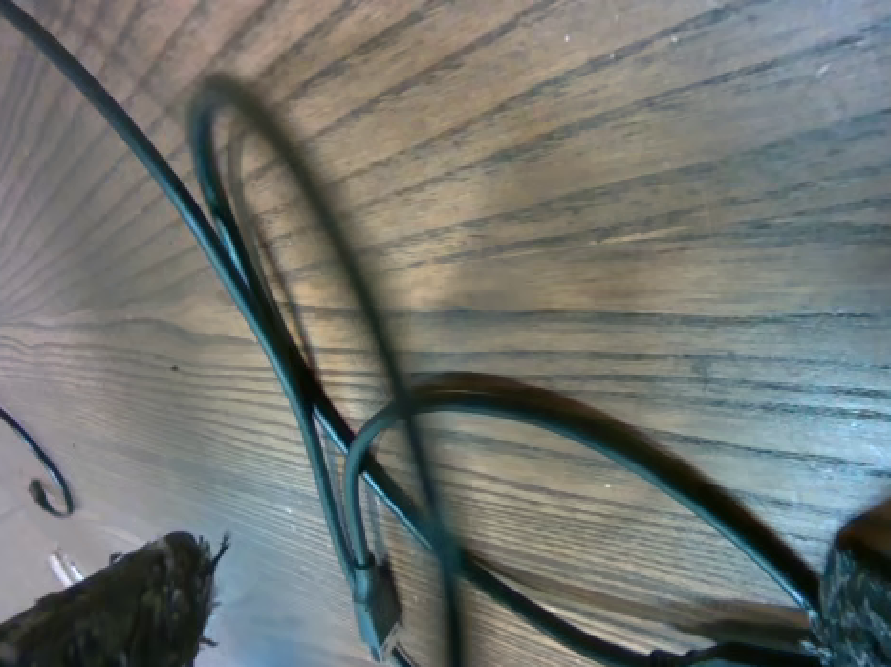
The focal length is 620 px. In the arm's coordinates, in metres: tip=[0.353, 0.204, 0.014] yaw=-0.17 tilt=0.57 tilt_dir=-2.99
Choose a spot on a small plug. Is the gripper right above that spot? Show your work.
Small plug: at (377, 608)
Spot straight below the gripper: (606, 458)
Gap right in the image ~ -0.072 m
Gap up in the image ~ -0.104 m
Image right, in the arm's axes = (cos(yaw), sin(yaw)) = (cos(-0.17), sin(-0.17)) = (0.986, -0.169)
Image up, in the arm's axes = (-sin(yaw), cos(yaw)) = (0.169, 0.986)
Move = gap right * image right + gap up * image up = -0.072 * (0.986, -0.169) + (-0.104) * (0.169, 0.986) = (-0.089, -0.090) m
New position = tip + move = (0.353, 0.204) + (-0.089, -0.090) = (0.264, 0.114) m
Distance to move = sqrt((-0.089)**2 + (-0.090)**2) = 0.127 m
Lined up (within 0.02 m)? 0.127 >= 0.02, so no
